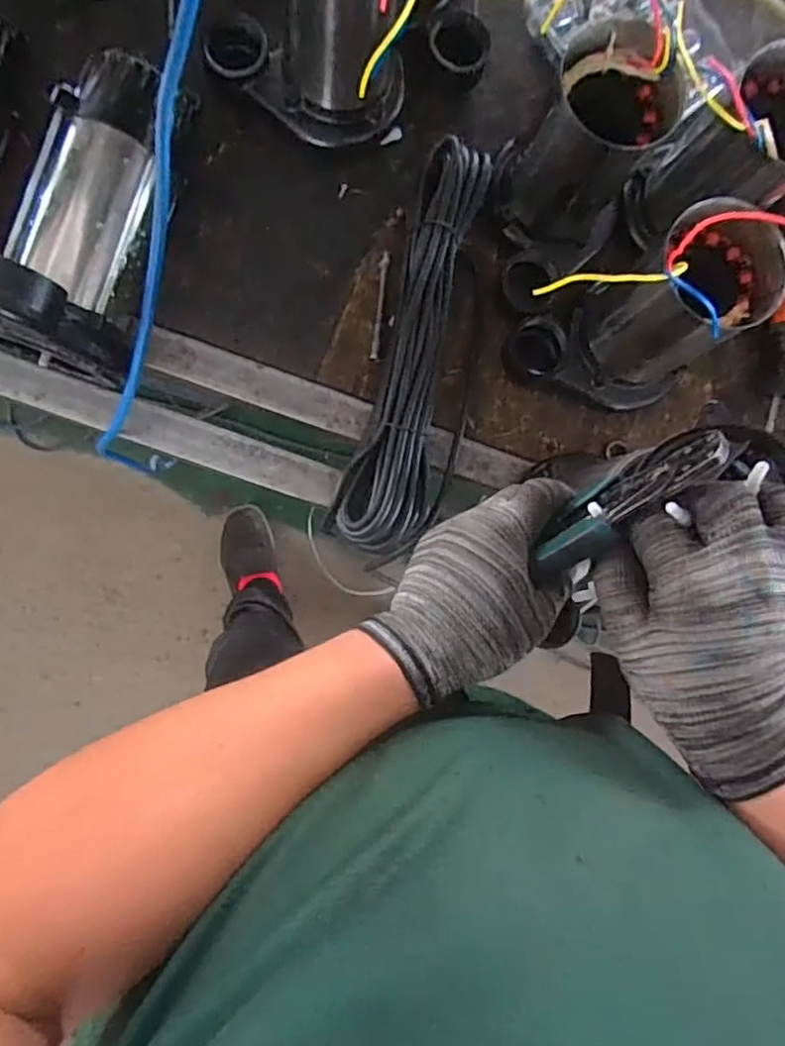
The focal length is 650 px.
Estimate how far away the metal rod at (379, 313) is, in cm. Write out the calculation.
Edges: (385, 250), (372, 361)
True span ~ 10.2 cm
Span in pixels = sqrt((385 - 372)**2 + (361 - 250)**2) = 112 px
Distance from the camera = focal length * true span / span in pixels = 650 * 10.2 / 112 = 59.2 cm
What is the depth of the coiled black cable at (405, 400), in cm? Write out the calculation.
Edges: (484, 152), (371, 555)
True span ~ 36.7 cm
Span in pixels = sqrt((484 - 371)**2 + (555 - 152)**2) = 419 px
Distance from the camera = focal length * true span / span in pixels = 650 * 36.7 / 419 = 56.9 cm
